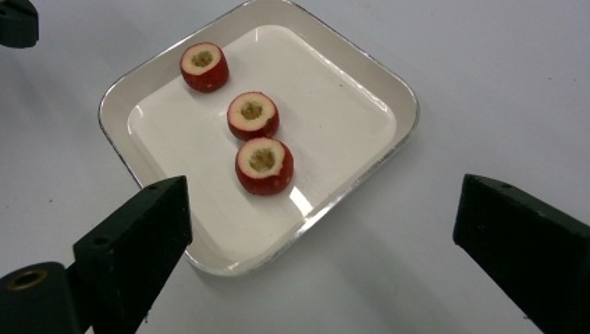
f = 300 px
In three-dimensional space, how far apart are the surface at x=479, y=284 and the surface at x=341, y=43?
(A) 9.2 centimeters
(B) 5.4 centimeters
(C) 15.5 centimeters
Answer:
(C) 15.5 centimeters
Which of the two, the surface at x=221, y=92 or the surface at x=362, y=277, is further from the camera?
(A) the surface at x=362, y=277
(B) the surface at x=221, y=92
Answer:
(B) the surface at x=221, y=92
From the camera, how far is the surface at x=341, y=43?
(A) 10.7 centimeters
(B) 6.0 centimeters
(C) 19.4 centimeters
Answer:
(C) 19.4 centimeters
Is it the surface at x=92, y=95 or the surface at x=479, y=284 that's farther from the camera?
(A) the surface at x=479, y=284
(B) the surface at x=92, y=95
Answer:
(B) the surface at x=92, y=95
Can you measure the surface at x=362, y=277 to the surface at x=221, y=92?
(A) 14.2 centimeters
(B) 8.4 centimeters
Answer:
(A) 14.2 centimeters
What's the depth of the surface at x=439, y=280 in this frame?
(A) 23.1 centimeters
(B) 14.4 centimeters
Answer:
(B) 14.4 centimeters
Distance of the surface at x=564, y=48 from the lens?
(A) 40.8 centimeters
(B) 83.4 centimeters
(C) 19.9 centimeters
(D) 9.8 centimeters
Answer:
(C) 19.9 centimeters
